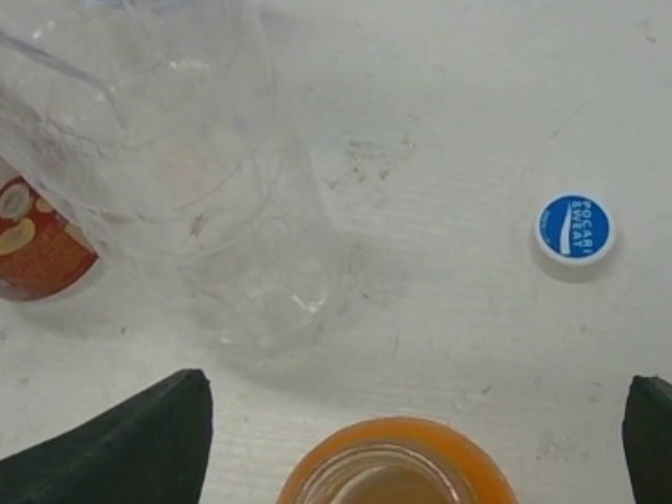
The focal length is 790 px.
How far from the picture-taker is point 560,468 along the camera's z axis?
25.3 centimetres

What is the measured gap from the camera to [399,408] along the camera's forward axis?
270 millimetres

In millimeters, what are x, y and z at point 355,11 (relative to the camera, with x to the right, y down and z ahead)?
(10, -101, 338)

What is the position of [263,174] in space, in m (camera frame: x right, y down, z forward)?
(-0.016, -0.018, 0.192)

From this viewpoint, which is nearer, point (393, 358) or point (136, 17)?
point (136, 17)

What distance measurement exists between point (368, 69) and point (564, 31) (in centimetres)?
8.2

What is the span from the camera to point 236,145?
17.3cm

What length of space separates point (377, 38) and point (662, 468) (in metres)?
0.247

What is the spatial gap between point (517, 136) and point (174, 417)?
0.211 meters

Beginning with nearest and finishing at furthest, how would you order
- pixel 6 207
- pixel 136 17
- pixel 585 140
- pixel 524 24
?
1. pixel 136 17
2. pixel 6 207
3. pixel 585 140
4. pixel 524 24

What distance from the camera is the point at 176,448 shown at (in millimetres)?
132

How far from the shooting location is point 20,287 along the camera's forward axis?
0.941ft

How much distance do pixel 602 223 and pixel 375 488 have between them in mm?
151

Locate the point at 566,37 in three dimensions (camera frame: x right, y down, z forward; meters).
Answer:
(0.095, -0.088, 0.319)

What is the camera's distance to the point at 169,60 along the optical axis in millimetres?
145

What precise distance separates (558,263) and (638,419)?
139 millimetres

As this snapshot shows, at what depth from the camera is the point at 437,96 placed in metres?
0.316

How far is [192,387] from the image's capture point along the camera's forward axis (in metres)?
0.143

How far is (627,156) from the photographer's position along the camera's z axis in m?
0.294

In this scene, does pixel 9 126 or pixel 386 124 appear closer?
pixel 9 126

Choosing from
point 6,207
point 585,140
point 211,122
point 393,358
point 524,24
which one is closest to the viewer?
point 211,122

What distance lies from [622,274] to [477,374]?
6.5cm

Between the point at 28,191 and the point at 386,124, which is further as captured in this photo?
the point at 386,124
